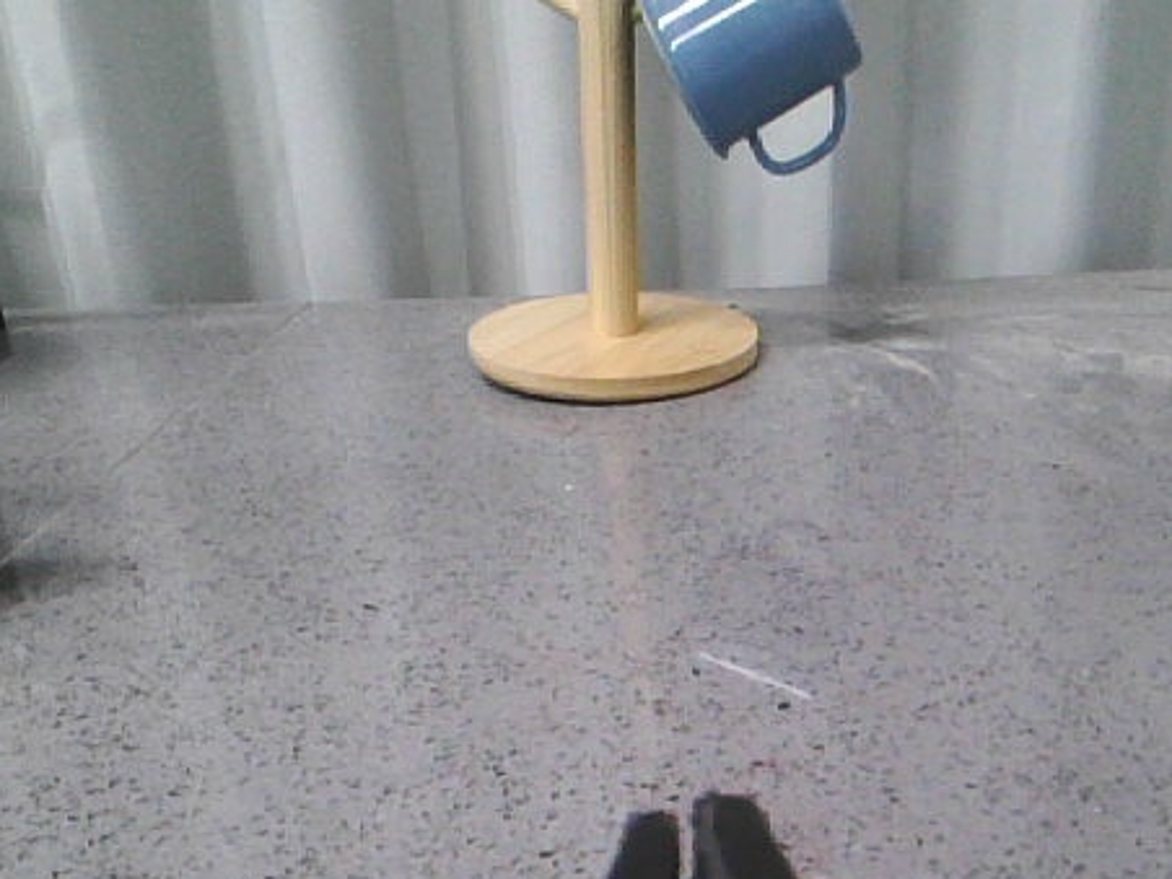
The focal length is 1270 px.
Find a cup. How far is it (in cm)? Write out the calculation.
Location: (750, 35)
Edges: (683, 93), (846, 19)
Size in the image = √((846 - 683)² + (93 - 19)²) = 179 px
Physical size ≈ 6.6 cm
Depth = focal length × physical size / size in the image = 1270 × 6.6 / 179 = 46.8 cm
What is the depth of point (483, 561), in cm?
37.7
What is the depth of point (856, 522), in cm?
39.1
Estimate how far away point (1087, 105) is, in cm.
66.3
